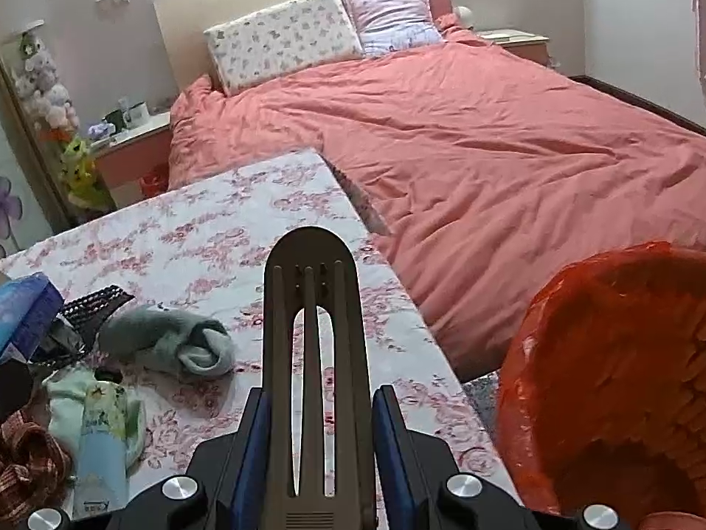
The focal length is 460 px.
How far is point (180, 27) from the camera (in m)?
1.836
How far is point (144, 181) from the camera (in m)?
1.903
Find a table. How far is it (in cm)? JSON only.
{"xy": [206, 244], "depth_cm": 38.6}
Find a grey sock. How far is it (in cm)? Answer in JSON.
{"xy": [170, 340], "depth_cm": 25.5}
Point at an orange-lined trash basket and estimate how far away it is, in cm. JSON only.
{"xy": [686, 398], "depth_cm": 30.7}
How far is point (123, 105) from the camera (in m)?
2.002
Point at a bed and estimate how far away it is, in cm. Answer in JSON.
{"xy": [510, 154], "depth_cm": 96.4}
